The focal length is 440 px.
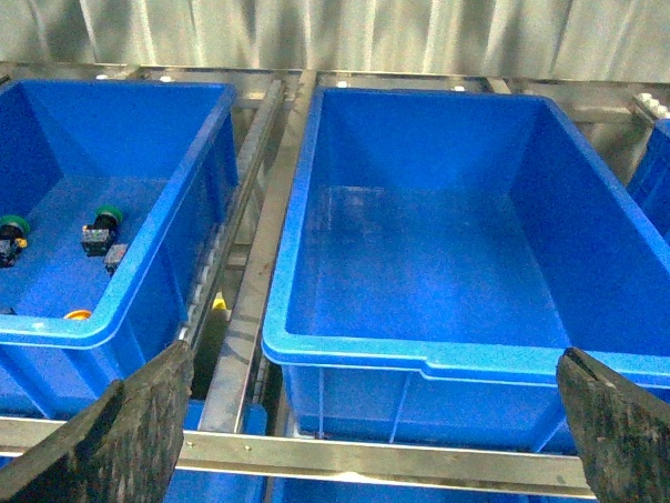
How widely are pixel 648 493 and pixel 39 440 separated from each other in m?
0.493

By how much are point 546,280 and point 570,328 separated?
0.307 ft

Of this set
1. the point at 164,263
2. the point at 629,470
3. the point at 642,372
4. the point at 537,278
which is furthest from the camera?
the point at 537,278

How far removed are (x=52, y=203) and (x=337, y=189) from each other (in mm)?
479

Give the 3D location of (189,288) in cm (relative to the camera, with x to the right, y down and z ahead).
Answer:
(-17.8, 4.5, 53.8)

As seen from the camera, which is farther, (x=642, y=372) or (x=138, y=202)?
(x=138, y=202)

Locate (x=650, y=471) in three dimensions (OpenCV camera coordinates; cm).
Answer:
(5.4, 3.8, 7.5)

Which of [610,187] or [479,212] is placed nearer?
[610,187]

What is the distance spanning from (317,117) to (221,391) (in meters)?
0.385

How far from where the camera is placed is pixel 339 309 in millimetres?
572

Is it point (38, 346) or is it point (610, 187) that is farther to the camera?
point (610, 187)

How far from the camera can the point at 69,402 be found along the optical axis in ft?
1.334

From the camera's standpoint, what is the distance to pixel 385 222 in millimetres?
711

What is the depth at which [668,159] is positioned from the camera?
0.597m

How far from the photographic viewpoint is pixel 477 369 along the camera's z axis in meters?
0.300

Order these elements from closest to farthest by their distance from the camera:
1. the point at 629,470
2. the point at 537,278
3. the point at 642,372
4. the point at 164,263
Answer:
the point at 629,470 < the point at 642,372 < the point at 164,263 < the point at 537,278

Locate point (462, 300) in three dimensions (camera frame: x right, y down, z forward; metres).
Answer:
(0.167, 0.064, 0.583)

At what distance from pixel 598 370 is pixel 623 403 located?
10 millimetres

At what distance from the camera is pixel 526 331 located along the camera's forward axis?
0.540 metres

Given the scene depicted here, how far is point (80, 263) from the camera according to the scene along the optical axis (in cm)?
60.5

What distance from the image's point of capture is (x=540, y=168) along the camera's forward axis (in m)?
0.653

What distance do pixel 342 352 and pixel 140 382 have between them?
0.236 m

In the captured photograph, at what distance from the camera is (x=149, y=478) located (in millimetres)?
82
